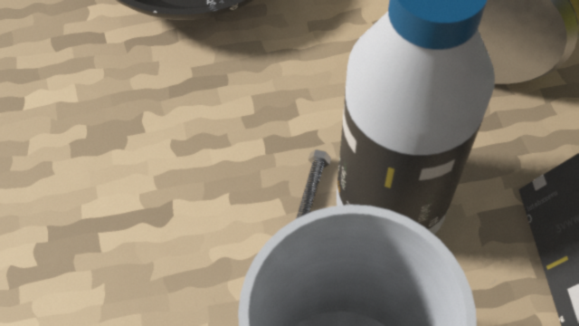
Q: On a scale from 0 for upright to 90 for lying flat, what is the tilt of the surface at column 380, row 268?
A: 0°
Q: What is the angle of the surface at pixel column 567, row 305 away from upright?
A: 33°
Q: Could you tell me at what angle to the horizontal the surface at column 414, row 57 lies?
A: 65°
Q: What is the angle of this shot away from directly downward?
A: 30°
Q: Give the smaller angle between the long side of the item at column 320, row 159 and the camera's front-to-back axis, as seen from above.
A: 17°
